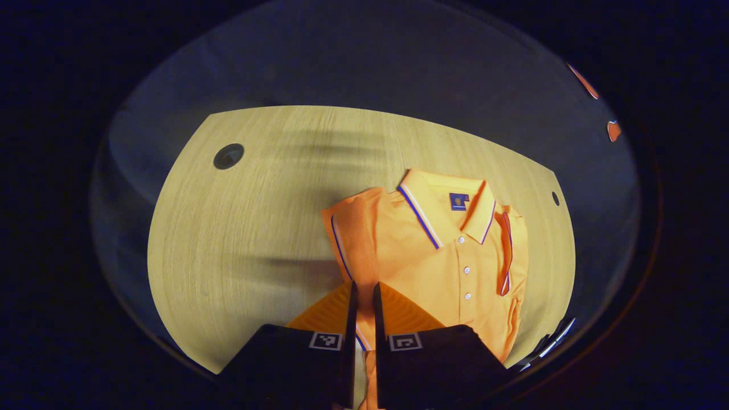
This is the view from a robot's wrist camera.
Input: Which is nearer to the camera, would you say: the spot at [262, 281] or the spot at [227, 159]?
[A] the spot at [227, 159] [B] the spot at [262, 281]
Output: B
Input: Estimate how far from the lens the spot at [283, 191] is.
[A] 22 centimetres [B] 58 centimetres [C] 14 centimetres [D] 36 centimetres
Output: A
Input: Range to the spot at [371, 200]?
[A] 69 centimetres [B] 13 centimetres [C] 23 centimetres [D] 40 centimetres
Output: C
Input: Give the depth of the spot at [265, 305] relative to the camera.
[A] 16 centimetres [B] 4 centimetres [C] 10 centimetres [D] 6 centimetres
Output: A
